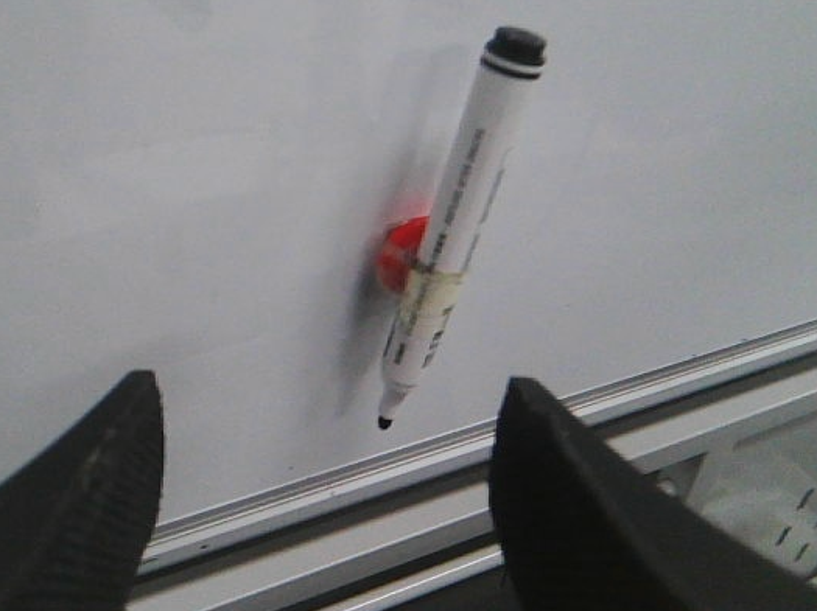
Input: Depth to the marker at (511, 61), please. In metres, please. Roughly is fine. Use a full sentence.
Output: The estimated depth of the marker at (511, 61) from the camera is 0.19 m.
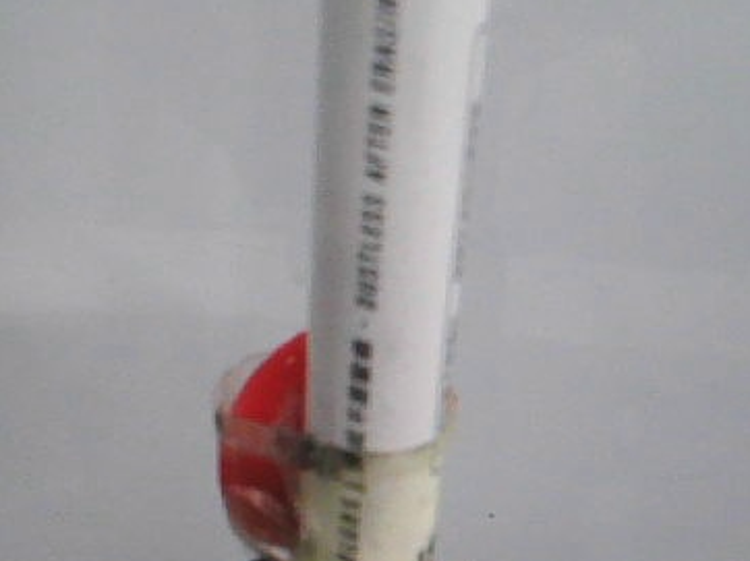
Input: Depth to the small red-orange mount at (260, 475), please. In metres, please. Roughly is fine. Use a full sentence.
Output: The estimated depth of the small red-orange mount at (260, 475) from the camera is 0.11 m.
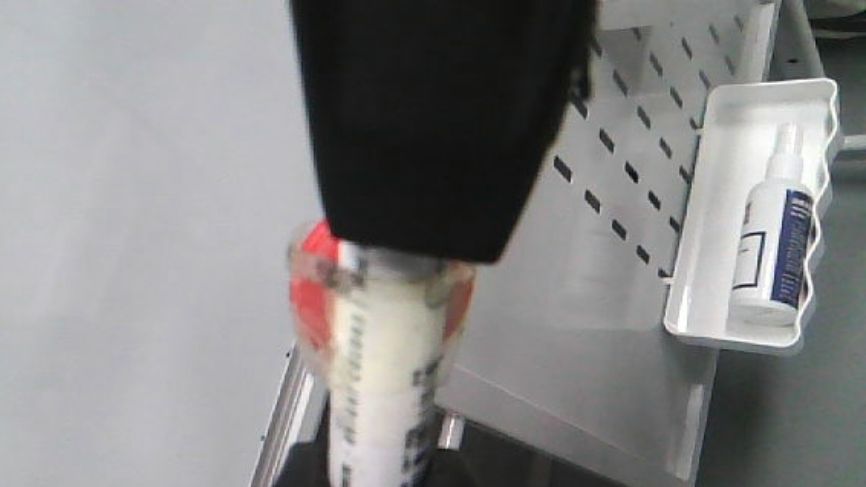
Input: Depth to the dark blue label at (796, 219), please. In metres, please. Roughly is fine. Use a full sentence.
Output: The estimated depth of the dark blue label at (796, 219) from the camera is 0.49 m.
